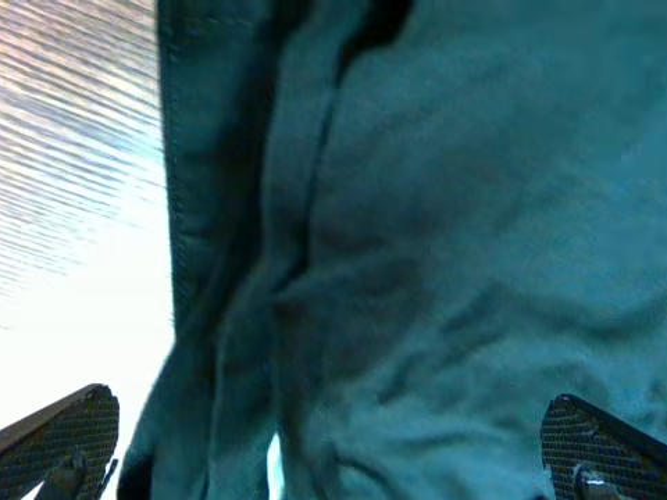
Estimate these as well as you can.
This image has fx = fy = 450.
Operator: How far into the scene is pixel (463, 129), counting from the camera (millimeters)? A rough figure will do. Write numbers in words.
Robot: One hundred forty-eight millimetres
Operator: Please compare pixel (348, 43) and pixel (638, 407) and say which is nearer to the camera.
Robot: Pixel (348, 43)
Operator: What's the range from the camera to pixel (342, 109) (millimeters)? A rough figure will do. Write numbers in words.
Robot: One hundred forty-two millimetres
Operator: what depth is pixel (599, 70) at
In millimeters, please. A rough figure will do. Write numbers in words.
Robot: One hundred thirty-nine millimetres
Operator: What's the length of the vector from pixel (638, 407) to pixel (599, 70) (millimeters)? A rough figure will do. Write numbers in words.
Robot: One hundred fifty-five millimetres
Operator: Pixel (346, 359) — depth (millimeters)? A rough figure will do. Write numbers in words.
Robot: One hundred eighty-six millimetres
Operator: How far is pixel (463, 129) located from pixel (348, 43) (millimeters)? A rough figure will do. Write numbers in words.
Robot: Forty-six millimetres
